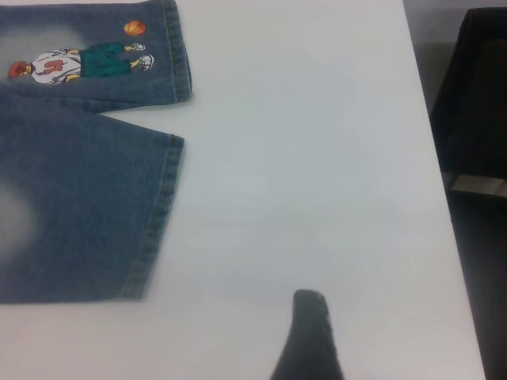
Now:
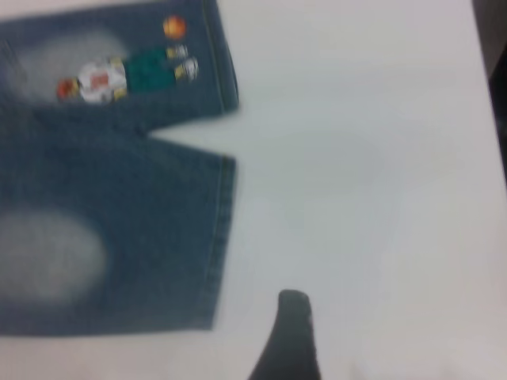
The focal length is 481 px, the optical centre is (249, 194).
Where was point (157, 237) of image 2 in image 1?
[93, 206]
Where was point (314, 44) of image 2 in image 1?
[267, 51]
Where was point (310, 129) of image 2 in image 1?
[259, 119]
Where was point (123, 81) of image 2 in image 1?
[78, 68]
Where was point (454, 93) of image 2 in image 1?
[395, 98]
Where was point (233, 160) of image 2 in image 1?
[181, 140]
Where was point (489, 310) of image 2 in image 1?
[431, 287]
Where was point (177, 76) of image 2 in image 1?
[133, 67]
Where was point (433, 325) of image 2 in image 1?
[375, 299]
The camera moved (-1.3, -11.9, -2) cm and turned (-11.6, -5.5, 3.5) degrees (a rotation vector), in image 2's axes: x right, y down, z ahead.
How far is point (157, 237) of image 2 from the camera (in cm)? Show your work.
Match in image 1: (93, 206)
Lens distortion: small
Without the rotation = (93, 206) rotated by (11.6, 5.5, -3.5) degrees = (139, 117)
Disparity in y = 117 − 237 = -120 px
Pixels from centre = 117 − 194 = -77 px
Depth = (focal length × move down − pixels from centre × move ahead) / disparity = (481 × (-11.9) − (-77) × (-2)) / (-120) = (-5723.9 − 154) / (-120) = -5877.9 / (-120) = 49.0 cm
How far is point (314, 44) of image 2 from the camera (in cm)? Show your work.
Match in image 1: (267, 51)
Lens distortion: small
Without the rotation = (267, 51) rotated by (11.6, 5.5, -3.5) degrees = (305, -68)
Disparity in y = -68 − 44 = -112 px
Pixels from centre = -68 − 194 = -262 px
Depth = (focal length × move down − pixels from centre × move ahead) / disparity = (481 × (-11.9) − (-262) × (-2)) / (-112) = (-5723.9 − 524) / (-112) = -6247.9 / (-112) = 55.8 cm
